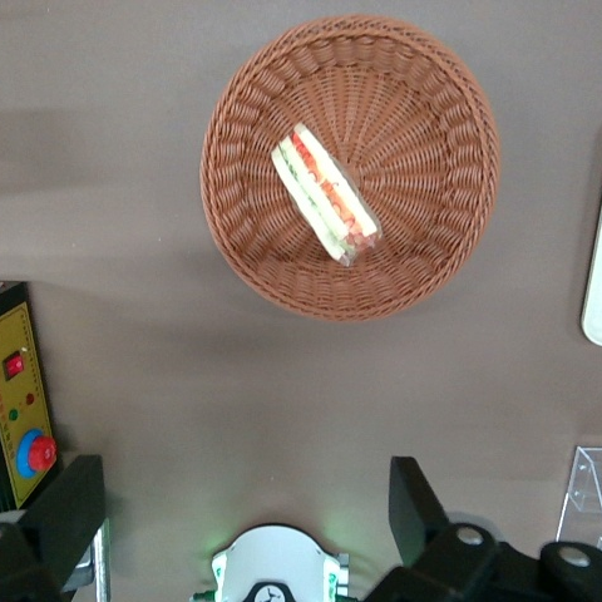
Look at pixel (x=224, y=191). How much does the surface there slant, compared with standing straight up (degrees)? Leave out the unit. 30
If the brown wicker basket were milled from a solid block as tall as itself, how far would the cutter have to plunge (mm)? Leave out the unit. 42
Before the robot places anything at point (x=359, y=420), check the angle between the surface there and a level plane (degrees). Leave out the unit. 0
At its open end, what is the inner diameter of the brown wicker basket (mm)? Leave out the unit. 273
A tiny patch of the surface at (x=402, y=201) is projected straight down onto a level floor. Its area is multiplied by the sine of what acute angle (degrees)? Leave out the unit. 88
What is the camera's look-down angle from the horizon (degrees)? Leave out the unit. 71
